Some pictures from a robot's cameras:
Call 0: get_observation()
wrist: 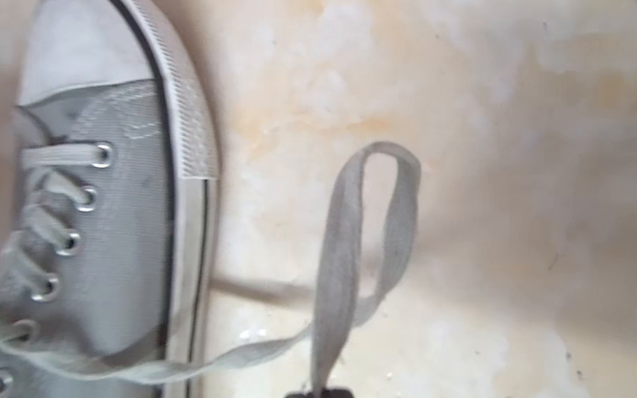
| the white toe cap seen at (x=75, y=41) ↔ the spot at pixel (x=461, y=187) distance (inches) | 6.4 |
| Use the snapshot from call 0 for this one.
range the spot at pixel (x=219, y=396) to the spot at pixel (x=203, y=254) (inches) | 2.2 |
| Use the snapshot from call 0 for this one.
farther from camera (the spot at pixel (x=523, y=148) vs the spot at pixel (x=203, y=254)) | spot at pixel (x=203, y=254) |
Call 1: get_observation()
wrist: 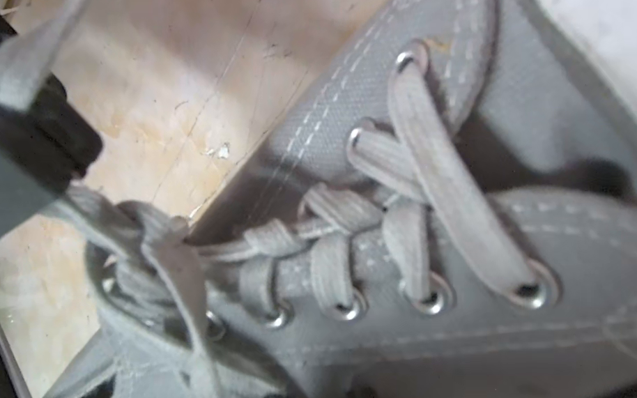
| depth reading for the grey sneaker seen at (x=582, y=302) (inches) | 2.8 |
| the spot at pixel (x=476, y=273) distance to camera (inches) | 3.0 |
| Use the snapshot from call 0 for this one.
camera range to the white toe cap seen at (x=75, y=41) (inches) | 7.4 |
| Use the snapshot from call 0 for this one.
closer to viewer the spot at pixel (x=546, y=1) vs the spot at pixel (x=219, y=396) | spot at pixel (x=546, y=1) |
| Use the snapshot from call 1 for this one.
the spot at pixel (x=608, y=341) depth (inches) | 2.8 |
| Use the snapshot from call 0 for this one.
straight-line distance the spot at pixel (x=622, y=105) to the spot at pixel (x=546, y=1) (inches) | 1.7 |
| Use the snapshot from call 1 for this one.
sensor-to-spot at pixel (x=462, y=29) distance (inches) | 3.0 |
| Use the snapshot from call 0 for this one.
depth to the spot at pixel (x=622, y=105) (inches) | 6.0 |
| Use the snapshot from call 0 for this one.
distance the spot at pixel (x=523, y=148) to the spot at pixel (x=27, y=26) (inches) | 10.6 |
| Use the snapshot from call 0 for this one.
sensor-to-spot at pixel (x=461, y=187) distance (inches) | 6.6 |
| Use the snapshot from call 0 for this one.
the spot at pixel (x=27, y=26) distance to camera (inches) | 10.3 |
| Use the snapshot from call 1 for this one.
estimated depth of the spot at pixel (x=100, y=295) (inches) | 4.0 |
